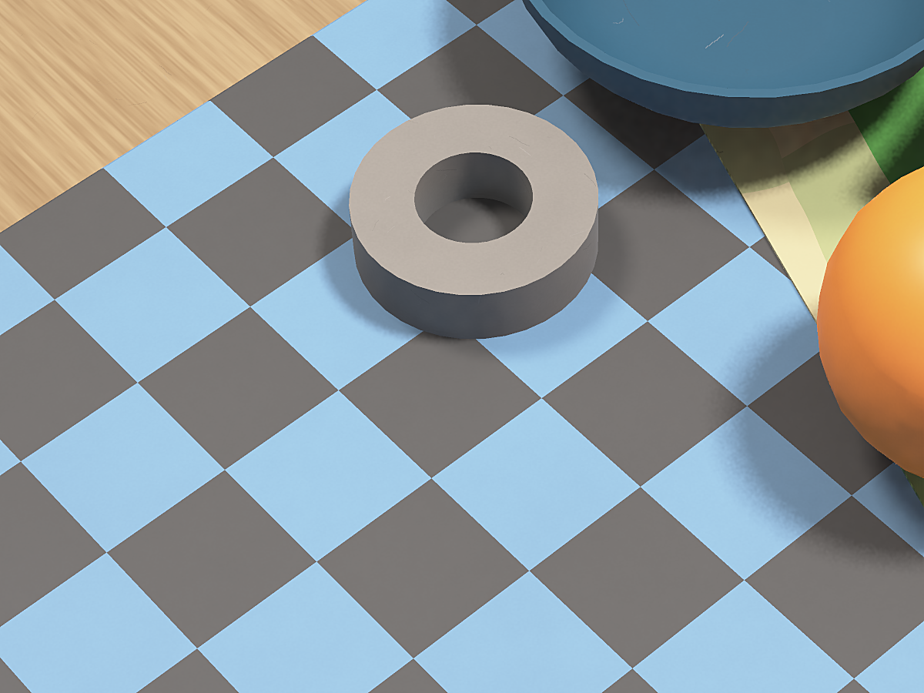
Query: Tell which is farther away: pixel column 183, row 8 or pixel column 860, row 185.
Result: pixel column 183, row 8
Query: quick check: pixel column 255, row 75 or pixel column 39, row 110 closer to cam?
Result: pixel column 255, row 75
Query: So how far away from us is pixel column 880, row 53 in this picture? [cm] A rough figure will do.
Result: 78
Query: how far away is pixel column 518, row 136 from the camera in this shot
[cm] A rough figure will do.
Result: 75
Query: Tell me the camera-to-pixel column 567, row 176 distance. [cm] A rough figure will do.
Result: 74
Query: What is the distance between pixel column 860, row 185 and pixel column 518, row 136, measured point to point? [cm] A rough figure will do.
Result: 10
